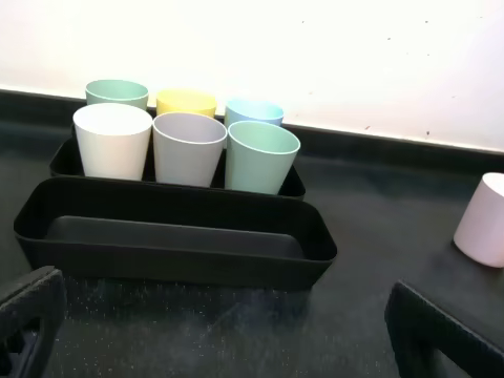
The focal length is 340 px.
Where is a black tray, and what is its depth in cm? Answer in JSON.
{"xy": [118, 229], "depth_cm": 34.0}
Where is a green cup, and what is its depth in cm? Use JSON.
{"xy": [249, 155], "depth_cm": 35.9}
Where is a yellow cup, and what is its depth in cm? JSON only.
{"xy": [176, 100], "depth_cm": 46.7}
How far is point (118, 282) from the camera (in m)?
0.29
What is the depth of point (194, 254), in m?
0.28
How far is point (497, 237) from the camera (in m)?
0.36
